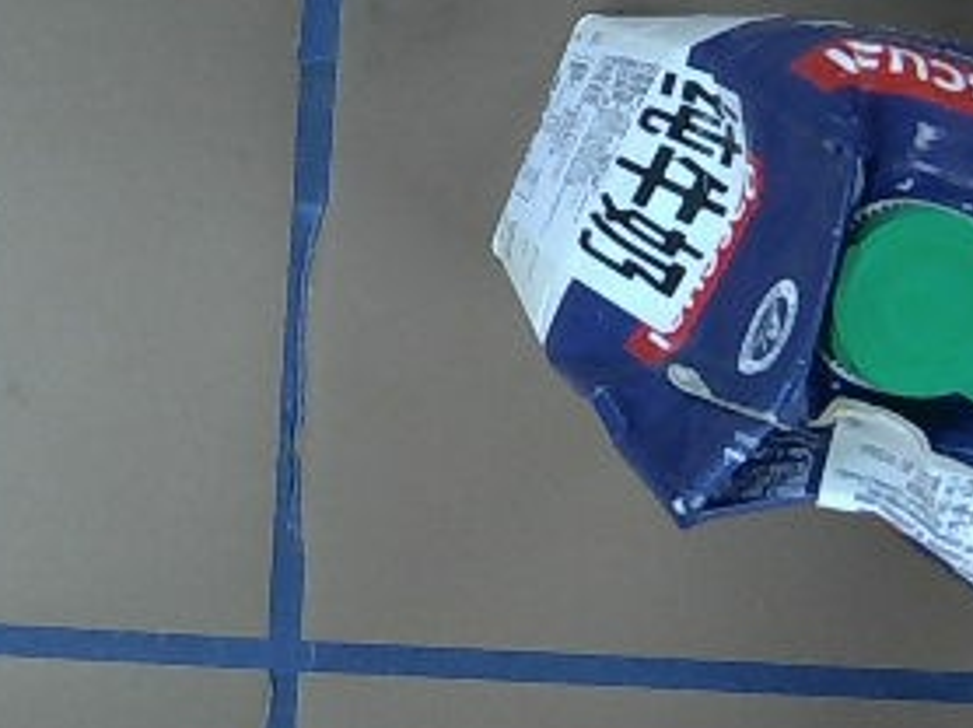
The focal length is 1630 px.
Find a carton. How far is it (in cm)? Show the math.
Location: (757, 260)
Endpoints: (730, 511), (841, 23)
Span in the image = √((841 - 730)² + (511 - 23)²) = 500 px
Actual span ≈ 9.0 cm
Distance = focal length × actual span / span in the image = 1630 × 9.0 / 500 = 29.3 cm
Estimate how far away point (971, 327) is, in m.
0.263
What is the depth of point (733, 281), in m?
0.298
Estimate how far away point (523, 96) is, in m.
0.444
